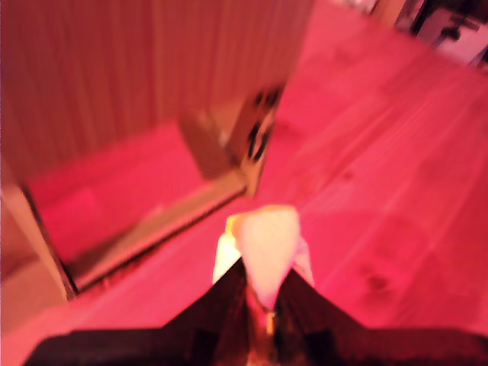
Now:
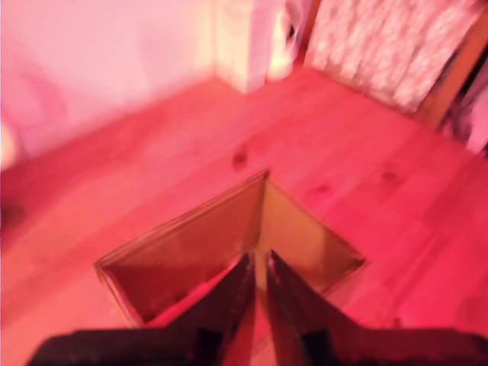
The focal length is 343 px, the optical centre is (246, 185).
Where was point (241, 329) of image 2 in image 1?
on the gripper
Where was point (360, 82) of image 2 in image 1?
out of view
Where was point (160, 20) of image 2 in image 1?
out of view
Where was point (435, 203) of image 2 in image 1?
[388, 82]
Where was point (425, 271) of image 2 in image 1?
[378, 135]
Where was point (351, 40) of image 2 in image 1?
out of view
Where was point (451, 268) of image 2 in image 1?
[407, 134]
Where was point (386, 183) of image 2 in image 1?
[336, 61]
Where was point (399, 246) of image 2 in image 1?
[350, 113]
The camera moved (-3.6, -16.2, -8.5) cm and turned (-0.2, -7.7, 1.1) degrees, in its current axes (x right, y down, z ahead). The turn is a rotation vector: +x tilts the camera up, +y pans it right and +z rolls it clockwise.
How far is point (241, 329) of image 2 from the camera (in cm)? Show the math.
In image 1: it moves with the camera, so can't triangulate
Depth ≈ 8.8 cm
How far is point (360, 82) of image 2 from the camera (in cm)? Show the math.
In image 1: out of view, so can't triangulate
Depth ≈ 68.4 cm
